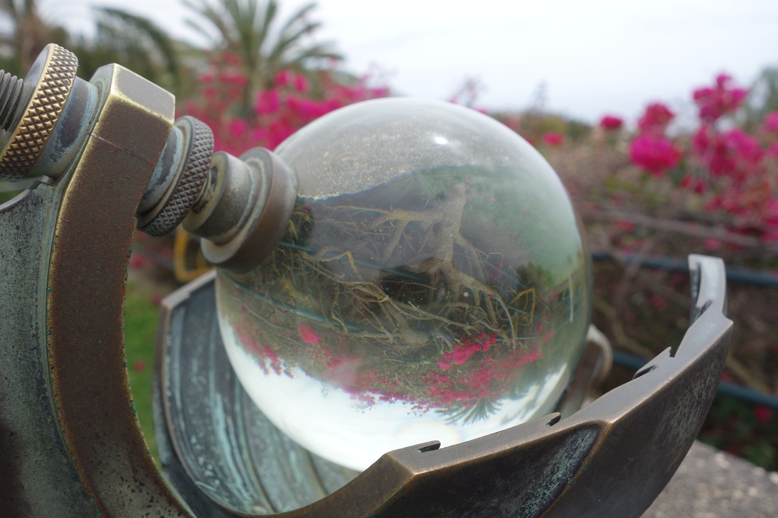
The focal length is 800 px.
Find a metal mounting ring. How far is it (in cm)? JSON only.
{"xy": [183, 180], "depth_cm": 20.7}
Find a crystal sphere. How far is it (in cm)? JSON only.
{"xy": [413, 285], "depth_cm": 20.2}
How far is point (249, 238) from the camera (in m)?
0.209
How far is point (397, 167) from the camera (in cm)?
20.8
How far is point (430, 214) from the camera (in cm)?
20.4
